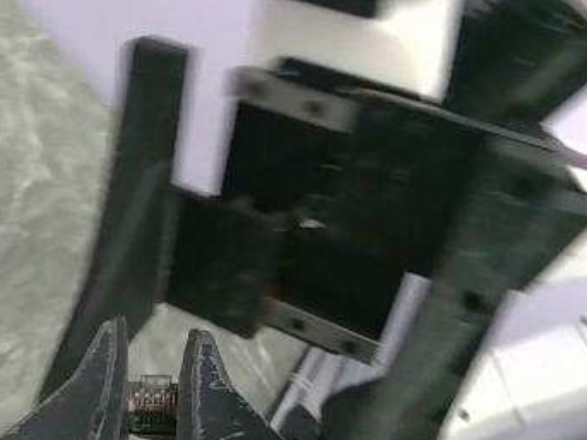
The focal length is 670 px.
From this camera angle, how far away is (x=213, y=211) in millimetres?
230

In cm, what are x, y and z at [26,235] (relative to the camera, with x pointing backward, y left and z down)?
(-56.7, 23.6, 1.3)

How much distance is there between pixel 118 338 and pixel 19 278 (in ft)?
1.472

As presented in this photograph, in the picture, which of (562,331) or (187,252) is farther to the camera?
(562,331)

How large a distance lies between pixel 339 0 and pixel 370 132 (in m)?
0.039

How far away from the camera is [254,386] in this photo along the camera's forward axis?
26.41 inches

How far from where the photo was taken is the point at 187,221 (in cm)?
23.5

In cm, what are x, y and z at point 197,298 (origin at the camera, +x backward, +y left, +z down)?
(-24.5, 3.6, 2.9)

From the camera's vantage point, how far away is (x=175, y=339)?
0.620 m

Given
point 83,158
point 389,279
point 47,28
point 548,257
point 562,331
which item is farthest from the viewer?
point 47,28

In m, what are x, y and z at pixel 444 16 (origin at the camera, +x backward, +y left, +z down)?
(-0.206, -0.043, -0.059)

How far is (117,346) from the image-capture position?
121mm

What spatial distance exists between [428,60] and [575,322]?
0.354m

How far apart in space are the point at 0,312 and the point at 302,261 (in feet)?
1.154

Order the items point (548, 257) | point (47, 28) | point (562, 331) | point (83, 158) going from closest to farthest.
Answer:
point (548, 257) → point (562, 331) → point (83, 158) → point (47, 28)

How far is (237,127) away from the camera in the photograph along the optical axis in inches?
8.98

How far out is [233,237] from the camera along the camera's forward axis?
23.2 cm

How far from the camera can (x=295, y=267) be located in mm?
241

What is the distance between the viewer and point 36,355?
0.497 meters

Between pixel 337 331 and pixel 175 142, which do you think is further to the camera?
pixel 337 331

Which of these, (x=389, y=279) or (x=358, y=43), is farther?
(x=389, y=279)

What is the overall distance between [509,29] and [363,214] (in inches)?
3.62
